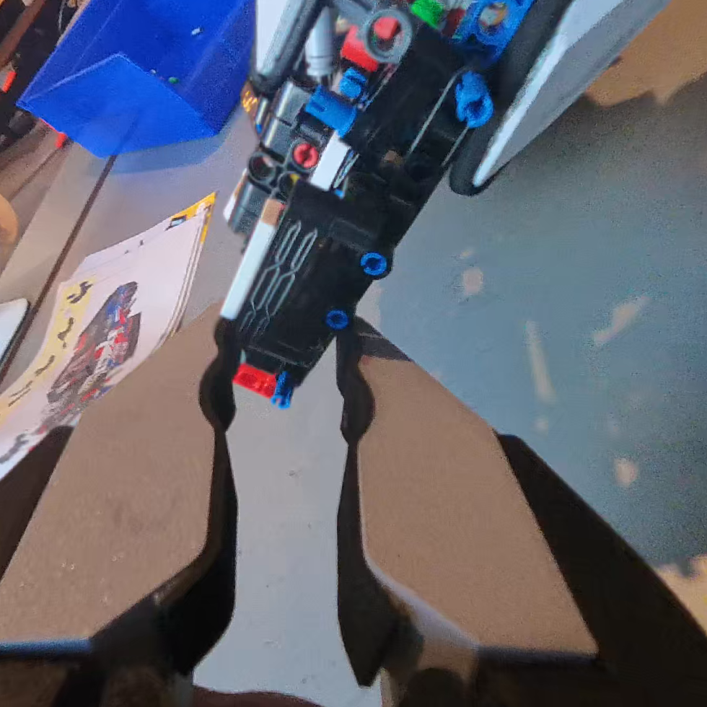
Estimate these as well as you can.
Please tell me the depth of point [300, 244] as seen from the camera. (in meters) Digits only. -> 0.111
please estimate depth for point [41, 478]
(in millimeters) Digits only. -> 79
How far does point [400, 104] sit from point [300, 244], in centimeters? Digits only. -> 3.0
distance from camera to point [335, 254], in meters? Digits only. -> 0.112
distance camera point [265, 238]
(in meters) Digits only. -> 0.113
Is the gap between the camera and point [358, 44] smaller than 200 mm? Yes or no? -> yes
